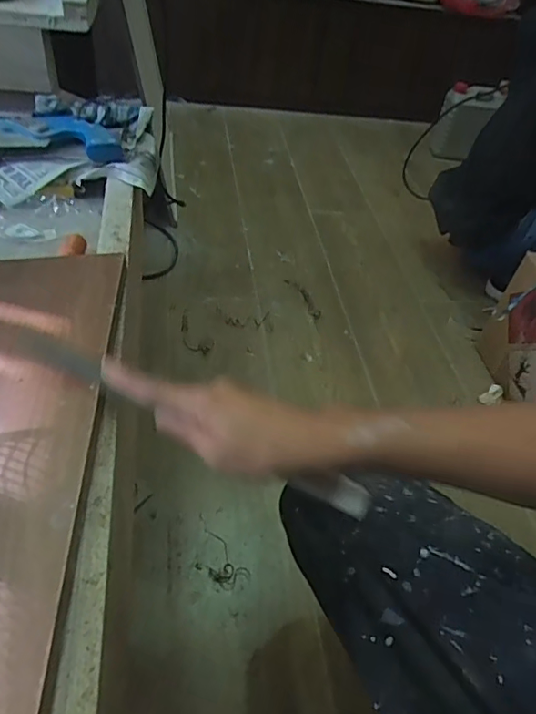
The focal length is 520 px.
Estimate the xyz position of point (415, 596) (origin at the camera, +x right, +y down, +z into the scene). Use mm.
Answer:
(127, 207, 444)

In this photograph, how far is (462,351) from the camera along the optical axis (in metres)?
1.155

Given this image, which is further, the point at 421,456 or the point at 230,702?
the point at 230,702

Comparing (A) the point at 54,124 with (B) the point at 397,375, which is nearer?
(A) the point at 54,124

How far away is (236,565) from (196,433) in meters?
0.430

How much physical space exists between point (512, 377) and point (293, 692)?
0.699 m

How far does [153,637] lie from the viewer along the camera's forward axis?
2.224 feet

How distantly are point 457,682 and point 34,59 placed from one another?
85.5 cm

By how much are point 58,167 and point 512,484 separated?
0.638m

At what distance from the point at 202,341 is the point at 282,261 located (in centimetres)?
36.0

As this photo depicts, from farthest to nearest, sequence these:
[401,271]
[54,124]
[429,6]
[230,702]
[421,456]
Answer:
[429,6] > [401,271] > [54,124] > [230,702] > [421,456]

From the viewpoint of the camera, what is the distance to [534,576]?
44.7 cm

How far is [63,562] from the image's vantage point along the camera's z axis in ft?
1.069

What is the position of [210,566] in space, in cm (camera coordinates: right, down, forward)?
(-8.3, 30.4, 75.5)

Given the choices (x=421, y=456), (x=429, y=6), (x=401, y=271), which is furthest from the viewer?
(x=429, y=6)

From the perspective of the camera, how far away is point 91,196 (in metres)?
0.714

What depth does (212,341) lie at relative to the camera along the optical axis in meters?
1.064

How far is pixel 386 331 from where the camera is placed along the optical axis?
119.7cm

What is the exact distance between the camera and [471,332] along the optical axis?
1.167m

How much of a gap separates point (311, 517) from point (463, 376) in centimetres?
68.6

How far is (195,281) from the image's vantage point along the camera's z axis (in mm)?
1208

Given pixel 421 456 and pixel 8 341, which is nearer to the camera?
pixel 421 456

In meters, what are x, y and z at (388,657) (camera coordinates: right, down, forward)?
(0.093, 0.231, 0.397)
